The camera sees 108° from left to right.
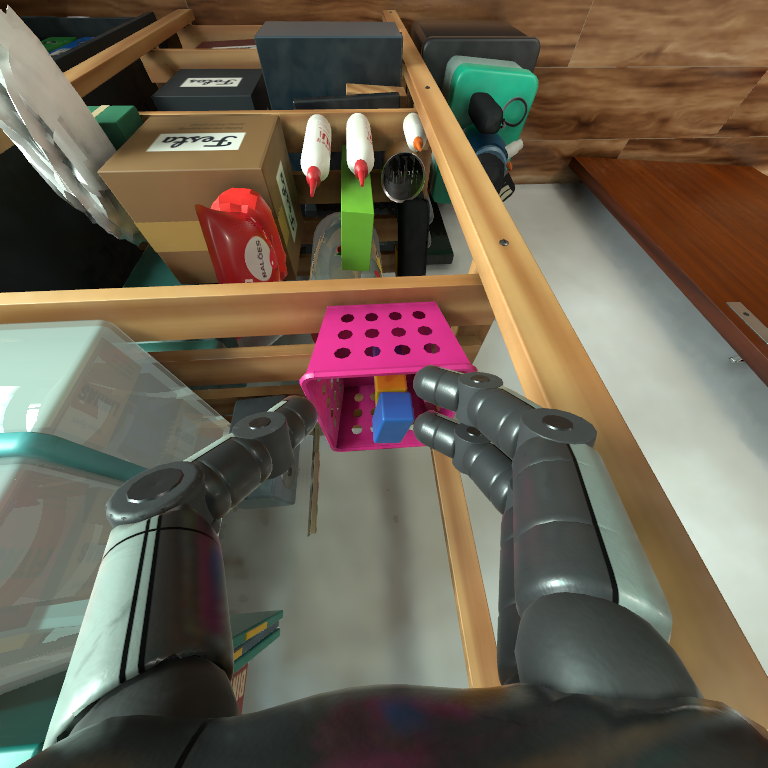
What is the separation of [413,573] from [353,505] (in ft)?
0.535

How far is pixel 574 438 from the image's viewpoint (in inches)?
2.67

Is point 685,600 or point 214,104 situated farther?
point 214,104

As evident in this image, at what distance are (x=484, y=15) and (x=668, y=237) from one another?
89.1 centimetres

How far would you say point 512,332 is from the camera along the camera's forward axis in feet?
0.631

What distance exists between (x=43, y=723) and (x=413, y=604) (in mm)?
479

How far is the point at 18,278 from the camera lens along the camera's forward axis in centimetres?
45.5

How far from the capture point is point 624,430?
5.93 inches

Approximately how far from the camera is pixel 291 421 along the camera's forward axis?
0.108 metres

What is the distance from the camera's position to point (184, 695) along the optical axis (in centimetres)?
3.8

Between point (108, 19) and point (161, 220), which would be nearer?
point (161, 220)

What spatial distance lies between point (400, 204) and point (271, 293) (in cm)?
44.3

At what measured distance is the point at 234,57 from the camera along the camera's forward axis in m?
0.660

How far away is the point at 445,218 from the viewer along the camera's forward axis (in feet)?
3.669

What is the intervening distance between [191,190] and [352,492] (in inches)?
21.97

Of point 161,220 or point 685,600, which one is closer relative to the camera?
point 685,600

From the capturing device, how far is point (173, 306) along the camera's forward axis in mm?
237

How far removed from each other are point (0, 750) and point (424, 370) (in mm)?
220

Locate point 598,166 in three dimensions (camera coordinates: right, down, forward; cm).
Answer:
(87.8, -89.0, 114.5)

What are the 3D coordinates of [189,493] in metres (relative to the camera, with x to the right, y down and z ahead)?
(-0.049, 0.028, 0.071)

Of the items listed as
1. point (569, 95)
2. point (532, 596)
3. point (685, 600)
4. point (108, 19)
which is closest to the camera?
point (532, 596)

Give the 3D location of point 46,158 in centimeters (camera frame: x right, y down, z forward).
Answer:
(-41.0, -27.4, 34.0)

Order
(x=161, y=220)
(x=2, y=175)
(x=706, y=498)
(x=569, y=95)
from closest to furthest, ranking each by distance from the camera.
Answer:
(x=161, y=220), (x=2, y=175), (x=706, y=498), (x=569, y=95)
